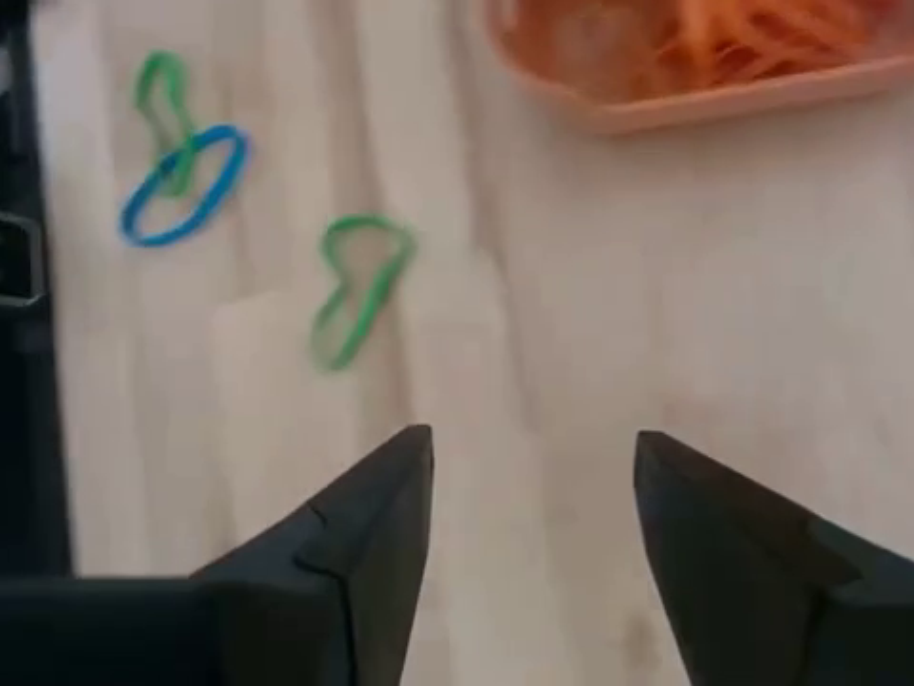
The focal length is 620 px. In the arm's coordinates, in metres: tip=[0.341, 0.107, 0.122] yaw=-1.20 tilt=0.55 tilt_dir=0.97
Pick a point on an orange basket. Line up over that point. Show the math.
Orange basket: at (591, 56)
Going straight down, the gripper lands at: (621, 426)
Gap right in the picture ≈ -0.009 m
Gap up in the picture ≈ 0.140 m
Picture right, in the arm's axes = (cos(yaw), sin(yaw)) = (cos(-1.20), sin(-1.20)) = (0.362, -0.932)
Picture up, in the arm's axes = (-sin(yaw), cos(yaw)) = (0.932, 0.362)
Move = gap right × picture right + gap up × picture up = -0.009 × (0.362, -0.932) + 0.140 × (0.932, 0.362) = (0.127, 0.059) m
Target = tip + move = (0.341, 0.107) + (0.127, 0.059) = (0.468, 0.166) m
Length of the move = √(0.127² + 0.059²) = 0.140 m
Already lined up (within 0.02 m)? 0.140 ≥ 0.02, so no
